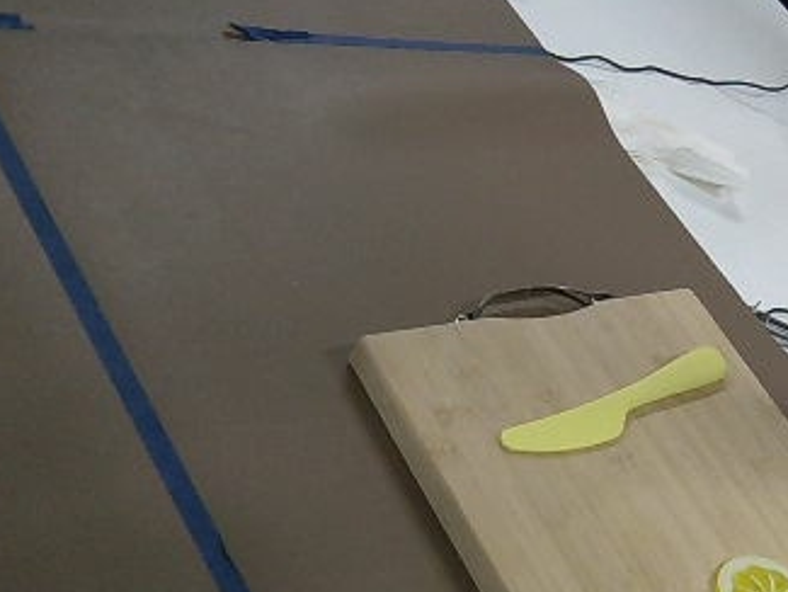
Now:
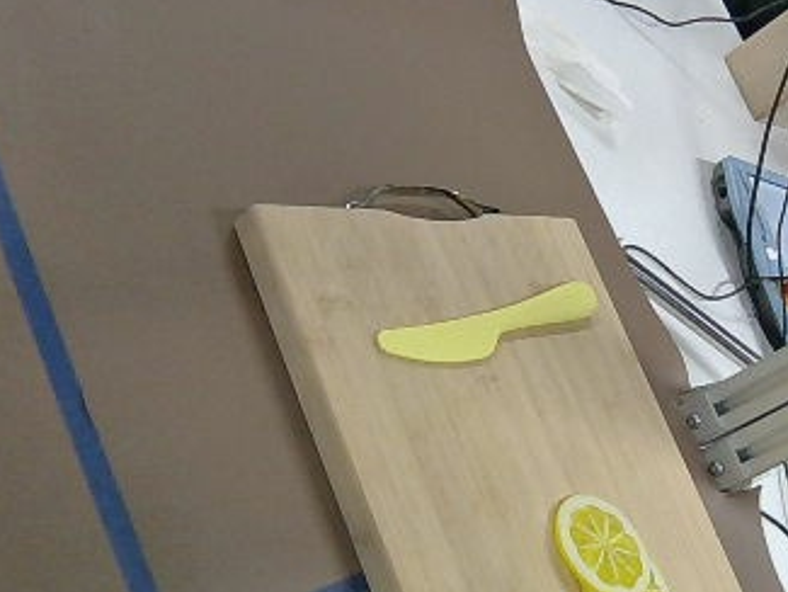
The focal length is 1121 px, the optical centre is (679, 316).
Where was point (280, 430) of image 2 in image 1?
[419, 544]
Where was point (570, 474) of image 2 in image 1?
[726, 537]
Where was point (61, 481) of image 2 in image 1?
out of view
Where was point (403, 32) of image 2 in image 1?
[491, 152]
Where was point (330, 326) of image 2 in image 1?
[451, 435]
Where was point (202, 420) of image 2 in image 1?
[341, 547]
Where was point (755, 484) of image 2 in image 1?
out of view
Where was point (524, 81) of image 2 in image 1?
[620, 171]
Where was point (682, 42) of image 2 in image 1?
out of view
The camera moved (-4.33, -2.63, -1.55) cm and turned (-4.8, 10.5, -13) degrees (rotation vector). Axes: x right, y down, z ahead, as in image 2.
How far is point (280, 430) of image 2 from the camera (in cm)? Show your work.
Match in image 1: (419, 544)
Lens distortion: small
Without the rotation = (419, 544) rotated by (4.8, -10.5, 13) degrees = (159, 368)
Shift in x = 159 - 280 = -121 px
Pixels from centre = 159 - 679 = -520 px
Depth = (focal length * move right - pixels from centre * move ahead) / shift = (1121 * (-4.33) - (-520) * (-1.55)) / (-121) = (-4853.93 - 806) / (-121) = -5659.93 / (-121) = 46.8 cm
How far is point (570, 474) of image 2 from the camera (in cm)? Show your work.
Match in image 1: (726, 537)
Lens distortion: small
Without the rotation = (726, 537) rotated by (4.8, -10.5, 13) degrees = (481, 425)
Shift in x = 481 - 570 = -89 px
Pixels from centre = 481 - 679 = -198 px
Depth = (focal length * move right - pixels from centre * move ahead) / shift = (1121 * (-4.33) - (-198) * (-1.55)) / (-89) = (-4853.93 - 306.9) / (-89) = -5160.83 / (-89) = 58.0 cm
